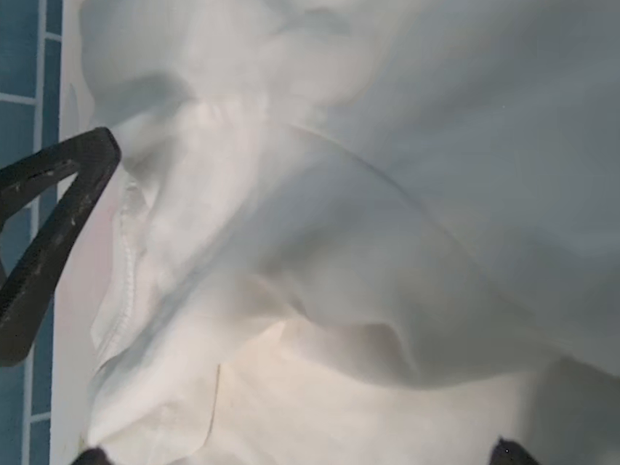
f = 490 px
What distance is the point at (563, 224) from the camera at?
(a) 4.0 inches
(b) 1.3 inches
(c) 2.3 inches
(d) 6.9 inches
a
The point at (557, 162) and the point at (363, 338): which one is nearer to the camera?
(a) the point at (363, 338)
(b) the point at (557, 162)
b
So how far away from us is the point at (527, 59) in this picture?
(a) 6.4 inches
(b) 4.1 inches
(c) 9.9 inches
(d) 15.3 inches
b
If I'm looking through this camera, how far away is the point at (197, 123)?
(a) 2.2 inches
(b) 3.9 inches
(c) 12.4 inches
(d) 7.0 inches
d
